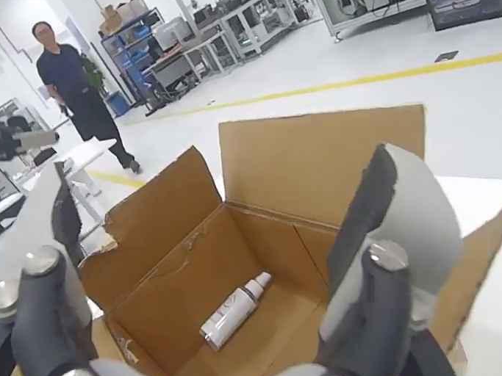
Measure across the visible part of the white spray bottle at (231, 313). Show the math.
Physical size ≈ 13.5 cm
Edge pixels: (207, 341), (268, 273)
Apparent size = √((268 − 207)² + (341 − 273)²) = 91 px
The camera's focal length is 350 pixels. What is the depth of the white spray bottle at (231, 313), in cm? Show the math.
Distance = focal length × physical size / apparent size = 350 × 13.5 / 91 = 51.9 cm
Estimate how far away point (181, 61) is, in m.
5.533
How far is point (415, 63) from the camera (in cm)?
231.2
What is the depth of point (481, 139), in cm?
143.9
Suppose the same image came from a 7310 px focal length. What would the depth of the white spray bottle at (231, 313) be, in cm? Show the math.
Distance = focal length × physical size / apparent size = 7310 × 13.5 / 91 = 1084.5 cm
